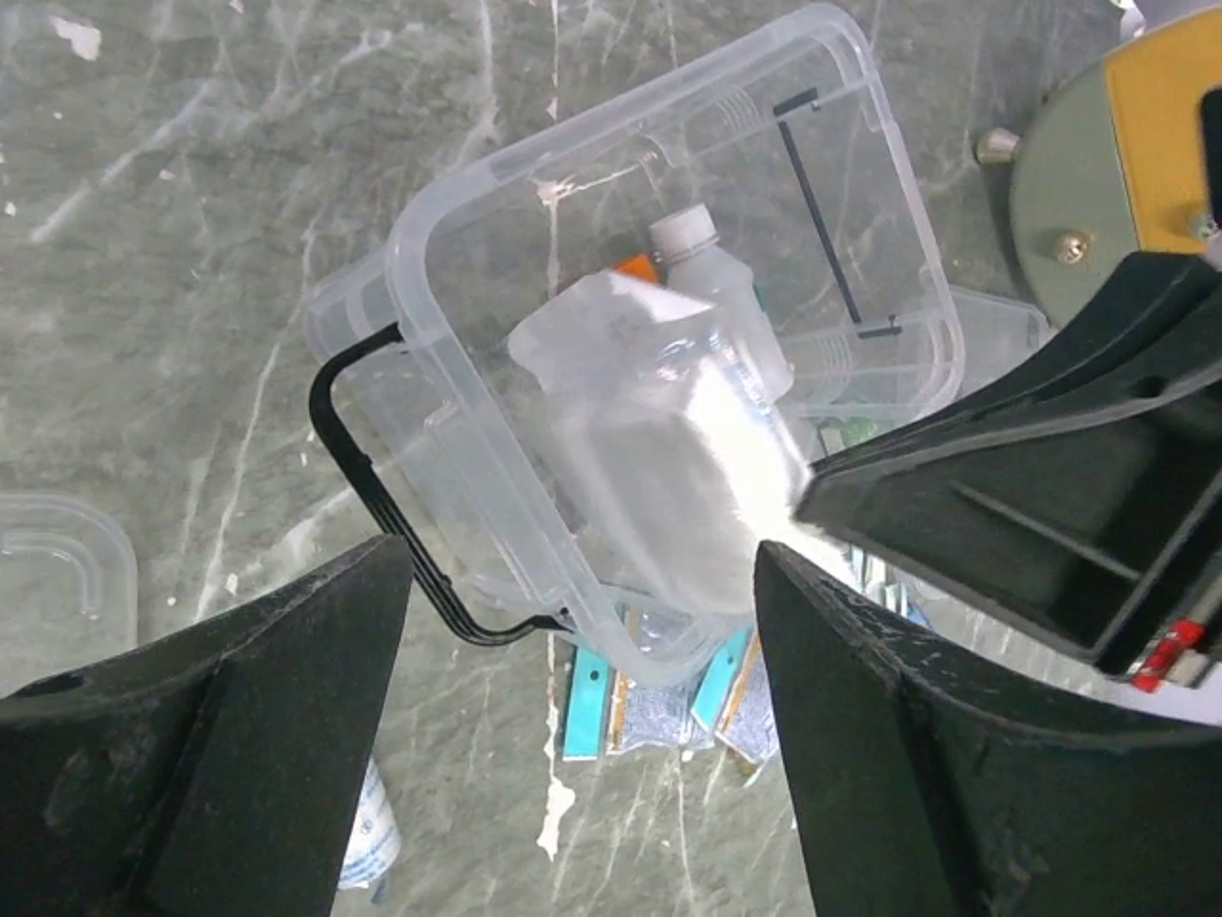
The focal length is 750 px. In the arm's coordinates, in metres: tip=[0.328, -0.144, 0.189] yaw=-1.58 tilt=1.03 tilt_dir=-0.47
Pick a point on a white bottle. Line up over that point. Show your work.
White bottle: pixel (701, 272)
Going straight down, the gripper lands at: (351, 513)
Gap right in the picture ≈ 0.149 m
Gap up in the picture ≈ 0.109 m
Picture right, in the arm's axes = (cos(yaw), sin(yaw)) = (cos(-1.58), sin(-1.58)) = (-0.009, -1.000)
Picture up, in the arm's axes = (-sin(yaw), cos(yaw)) = (1.000, -0.009)
Move = gap right * picture right + gap up * picture up = 0.149 * (-0.009, -1.000) + 0.109 * (1.000, -0.009) = (0.108, -0.150) m
Goal = tip + move = (0.328, -0.144) + (0.108, -0.150) = (0.436, -0.294) m
Length of the move = sqrt(0.108^2 + (-0.150)^2) = 0.185 m
Lined up before moving (within 0.02 m)? 0.185 >= 0.02, so no
